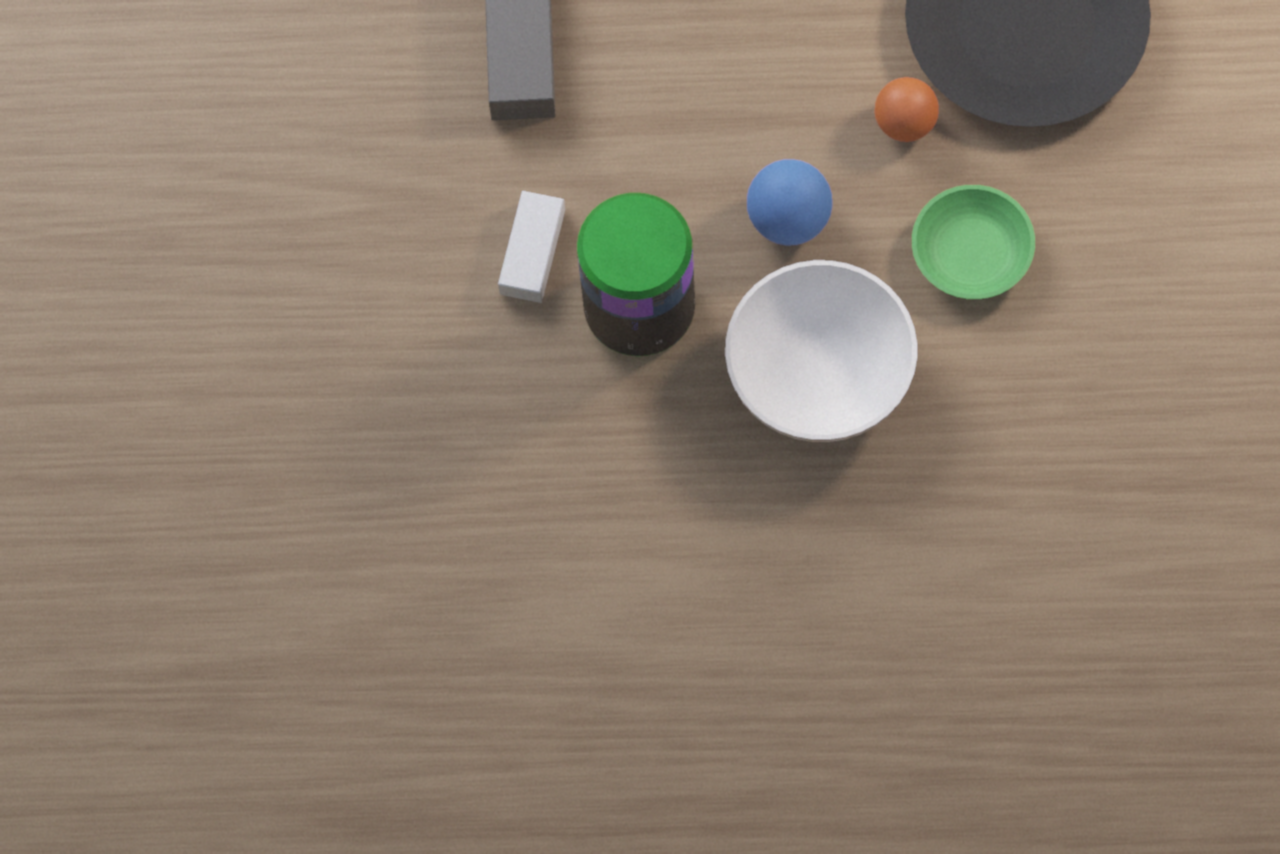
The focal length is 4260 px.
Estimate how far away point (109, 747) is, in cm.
272.9
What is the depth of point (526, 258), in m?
2.815
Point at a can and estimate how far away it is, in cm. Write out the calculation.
Location: (636, 273)
Edge pixels: (580, 276), (693, 271)
Apparent size = √((693 - 580)² + (276 - 271)²) = 113 px
Physical size ≈ 7.2 cm
Distance = focal length × physical size / apparent size = 4260 × 7.2 / 113 = 271.4 cm
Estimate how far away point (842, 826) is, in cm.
269.7
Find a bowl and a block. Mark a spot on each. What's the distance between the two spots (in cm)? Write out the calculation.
Bowl: at (973, 241), depth ≈ 282.6 cm
Block: at (531, 247), depth ≈ 281.8 cm
Gap across the image ≈ 29.3 cm
Depth gap = 282.6 - 281.8 = 0.8 cm
Straight-line distance = √(gap across the image² + depth gap²) = √(29.3² + 0.8²) = 29.3 cm
